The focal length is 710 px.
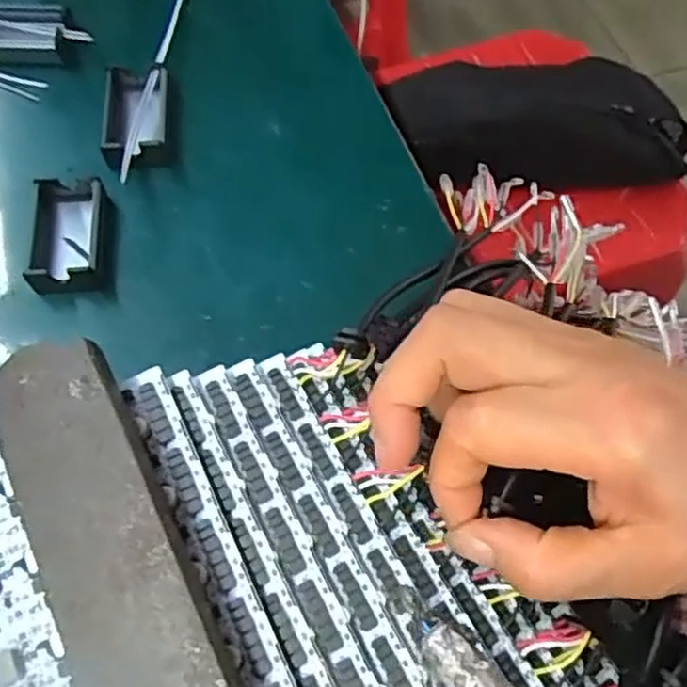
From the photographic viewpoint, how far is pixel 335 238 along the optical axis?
1.077 feet

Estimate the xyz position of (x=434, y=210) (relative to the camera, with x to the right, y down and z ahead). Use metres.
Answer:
(0.043, -0.062, 0.334)

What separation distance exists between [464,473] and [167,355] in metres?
0.146

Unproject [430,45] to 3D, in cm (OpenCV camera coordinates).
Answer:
(17.3, -59.0, 141.2)

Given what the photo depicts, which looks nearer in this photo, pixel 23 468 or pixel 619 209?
pixel 23 468

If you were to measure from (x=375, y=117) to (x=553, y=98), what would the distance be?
0.271m

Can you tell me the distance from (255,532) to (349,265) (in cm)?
14.3

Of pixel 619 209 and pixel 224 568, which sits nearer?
pixel 224 568

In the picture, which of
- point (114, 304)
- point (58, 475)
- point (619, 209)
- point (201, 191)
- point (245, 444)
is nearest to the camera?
point (58, 475)

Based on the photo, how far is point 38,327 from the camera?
0.988 ft

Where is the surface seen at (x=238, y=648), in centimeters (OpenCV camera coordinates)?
(-2.8, 8.3, 19.3)

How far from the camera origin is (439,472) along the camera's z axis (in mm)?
216

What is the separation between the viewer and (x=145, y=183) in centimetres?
34.0

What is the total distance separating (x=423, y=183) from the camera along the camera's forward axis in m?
0.338

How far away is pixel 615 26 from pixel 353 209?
1356mm

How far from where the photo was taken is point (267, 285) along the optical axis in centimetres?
31.7

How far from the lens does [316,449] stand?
0.805ft

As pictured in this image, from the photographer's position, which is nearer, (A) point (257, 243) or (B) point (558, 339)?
(B) point (558, 339)

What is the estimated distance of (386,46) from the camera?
1.245m

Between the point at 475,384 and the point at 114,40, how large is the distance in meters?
0.382

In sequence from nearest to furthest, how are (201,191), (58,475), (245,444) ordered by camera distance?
(58,475) → (245,444) → (201,191)

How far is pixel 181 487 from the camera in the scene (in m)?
0.213

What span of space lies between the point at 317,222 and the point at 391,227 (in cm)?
3.5
